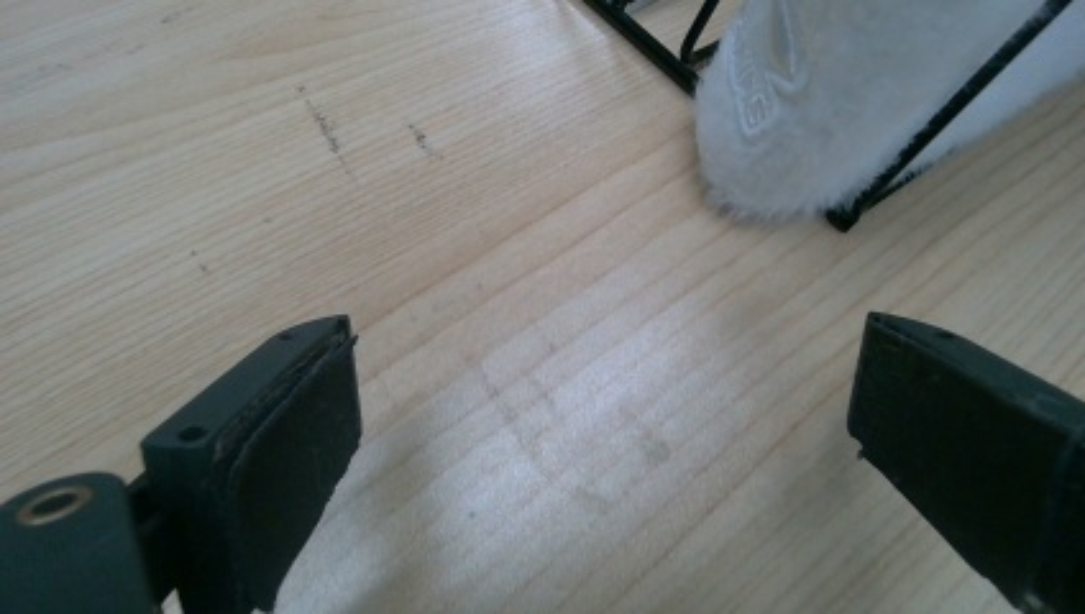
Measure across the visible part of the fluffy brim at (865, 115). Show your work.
True span ≈ 8.8 cm
Endpoints: (694, 115), (1014, 115)
Span in pixels = 1014 − 694 = 320 px
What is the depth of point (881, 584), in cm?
10.3
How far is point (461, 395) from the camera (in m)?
0.122
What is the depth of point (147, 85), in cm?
16.4
